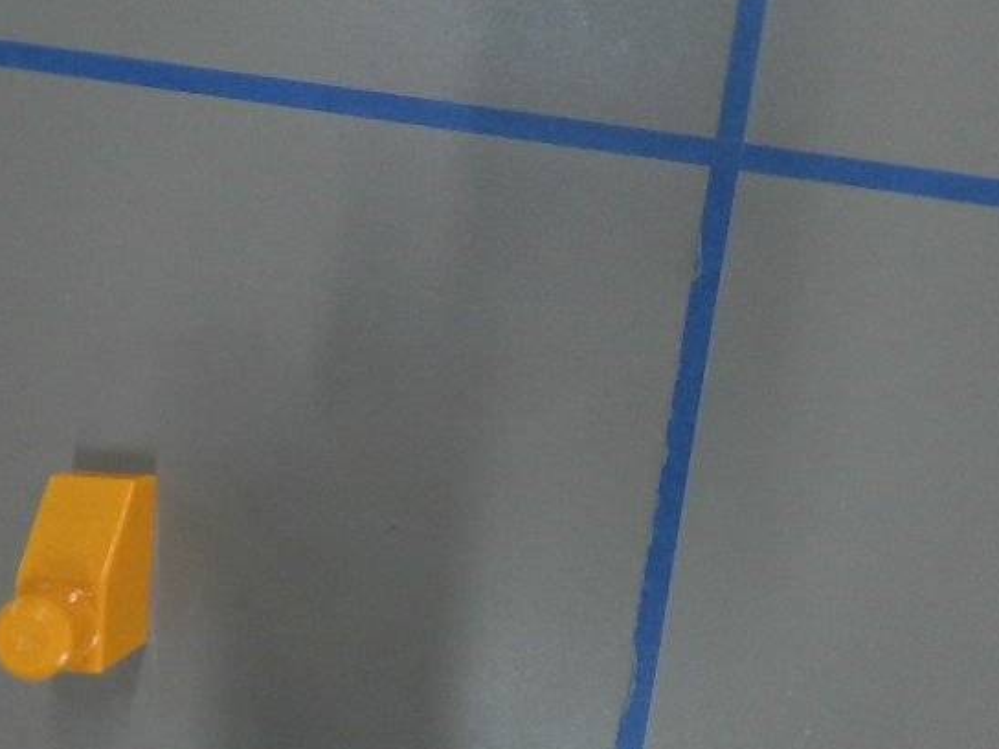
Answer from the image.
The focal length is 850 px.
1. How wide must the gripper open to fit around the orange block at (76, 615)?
44 millimetres
